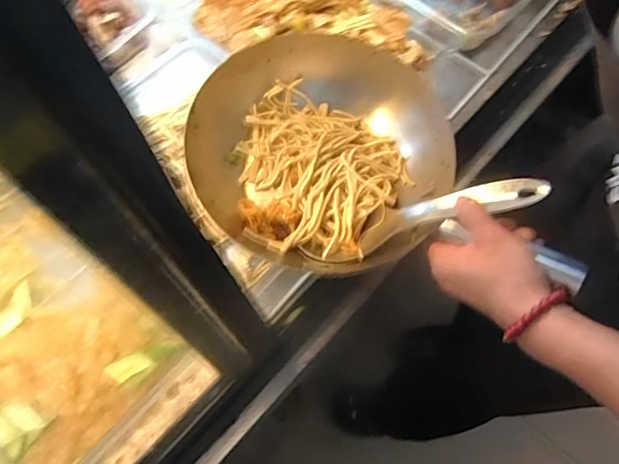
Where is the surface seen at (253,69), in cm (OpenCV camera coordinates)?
(-5.6, -16.2, 47.8)

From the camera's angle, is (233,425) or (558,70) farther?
(558,70)

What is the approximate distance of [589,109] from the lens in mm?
991

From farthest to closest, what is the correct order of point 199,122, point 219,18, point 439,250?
point 219,18 → point 199,122 → point 439,250

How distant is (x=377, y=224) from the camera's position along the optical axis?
46.5 centimetres

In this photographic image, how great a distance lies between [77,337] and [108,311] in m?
0.039

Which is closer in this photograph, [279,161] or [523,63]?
[279,161]

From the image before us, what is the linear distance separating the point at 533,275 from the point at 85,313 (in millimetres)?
439

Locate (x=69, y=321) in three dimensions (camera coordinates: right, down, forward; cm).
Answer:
(-25.1, 9.3, 51.1)

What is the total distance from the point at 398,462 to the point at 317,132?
108.4cm

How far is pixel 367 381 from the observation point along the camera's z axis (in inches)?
47.66

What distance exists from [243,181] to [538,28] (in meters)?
0.537

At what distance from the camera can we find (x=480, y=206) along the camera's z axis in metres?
0.389

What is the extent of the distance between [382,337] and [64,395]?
88.5 centimetres

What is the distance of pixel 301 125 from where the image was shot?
51.5 cm

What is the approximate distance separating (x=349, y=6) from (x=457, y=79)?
18.8cm

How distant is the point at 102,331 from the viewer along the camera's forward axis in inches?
19.81

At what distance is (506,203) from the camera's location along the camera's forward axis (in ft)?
1.272

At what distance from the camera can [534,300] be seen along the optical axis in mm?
349

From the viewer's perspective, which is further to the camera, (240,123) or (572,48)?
(572,48)

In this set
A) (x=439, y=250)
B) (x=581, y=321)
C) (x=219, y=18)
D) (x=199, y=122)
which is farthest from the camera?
(x=219, y=18)

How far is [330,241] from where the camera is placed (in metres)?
0.467

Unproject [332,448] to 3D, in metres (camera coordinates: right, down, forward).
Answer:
(0.060, 0.553, 1.217)
